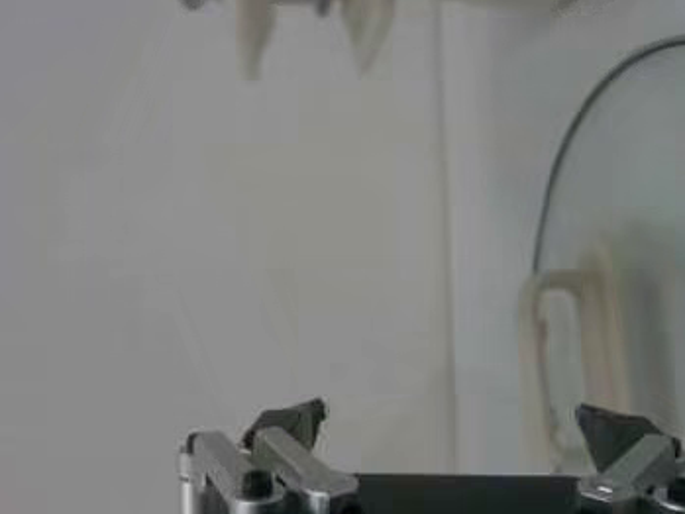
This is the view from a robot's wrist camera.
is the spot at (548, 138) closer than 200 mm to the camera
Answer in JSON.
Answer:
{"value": false}
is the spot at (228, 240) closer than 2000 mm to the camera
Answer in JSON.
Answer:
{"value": true}
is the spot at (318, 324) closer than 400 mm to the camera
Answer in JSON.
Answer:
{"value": false}
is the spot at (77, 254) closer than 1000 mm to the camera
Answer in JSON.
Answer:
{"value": true}
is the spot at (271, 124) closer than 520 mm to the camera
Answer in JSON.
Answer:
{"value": false}
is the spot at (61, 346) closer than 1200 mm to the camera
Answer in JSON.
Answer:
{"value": true}
